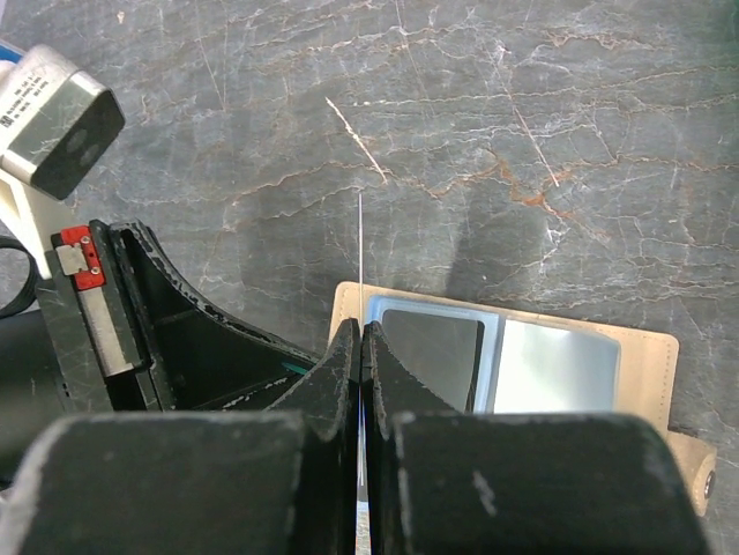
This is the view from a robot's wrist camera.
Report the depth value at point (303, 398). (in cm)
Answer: It's 8.7 centimeters away.
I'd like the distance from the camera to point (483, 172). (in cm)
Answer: Close to 23.6 centimeters.
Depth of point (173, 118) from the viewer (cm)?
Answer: I'd estimate 31.5 centimeters.
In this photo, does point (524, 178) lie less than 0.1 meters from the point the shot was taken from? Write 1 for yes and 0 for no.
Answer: 0
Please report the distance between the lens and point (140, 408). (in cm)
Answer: Depth: 15.6 centimeters.
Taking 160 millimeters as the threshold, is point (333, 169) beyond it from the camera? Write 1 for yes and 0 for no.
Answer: 1
